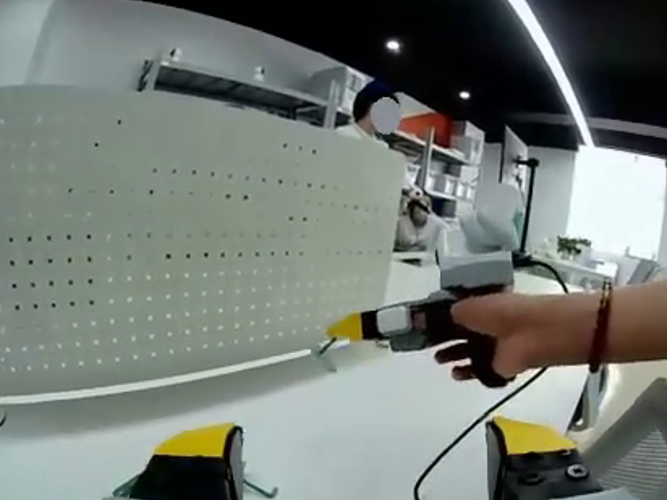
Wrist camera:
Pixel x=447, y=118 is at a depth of 4.96 m.
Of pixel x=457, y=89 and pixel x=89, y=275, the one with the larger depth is pixel x=457, y=89.
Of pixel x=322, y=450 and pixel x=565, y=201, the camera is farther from pixel x=565, y=201.
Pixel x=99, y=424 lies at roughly 0.29 m from the camera.
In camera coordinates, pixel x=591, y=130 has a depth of 3.93 m.
